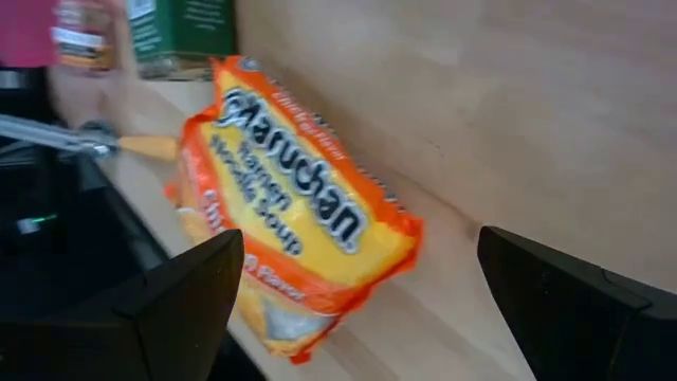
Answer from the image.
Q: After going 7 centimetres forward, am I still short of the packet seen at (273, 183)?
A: No
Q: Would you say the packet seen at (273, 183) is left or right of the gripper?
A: left
